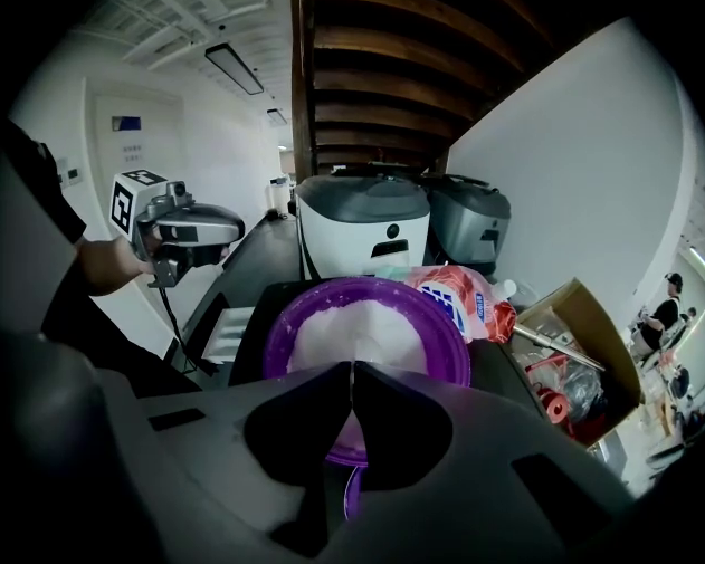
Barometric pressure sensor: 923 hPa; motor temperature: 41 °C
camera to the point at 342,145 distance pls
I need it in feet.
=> 4.1 feet
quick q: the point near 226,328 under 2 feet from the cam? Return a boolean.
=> true
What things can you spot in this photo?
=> A purple tub of white powder, a red and white plastic bag, an open box of odds and ends, two bulky appliances, a hand-held device and a few people.
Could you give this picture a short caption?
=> Gripper poised over a purple tub of powder
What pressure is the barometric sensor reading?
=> 923 hPa
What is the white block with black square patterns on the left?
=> It's a cube with printed visual markers, attached to a hand-held device.
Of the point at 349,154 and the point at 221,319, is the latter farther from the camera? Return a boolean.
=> false
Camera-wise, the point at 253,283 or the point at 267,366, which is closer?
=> the point at 267,366
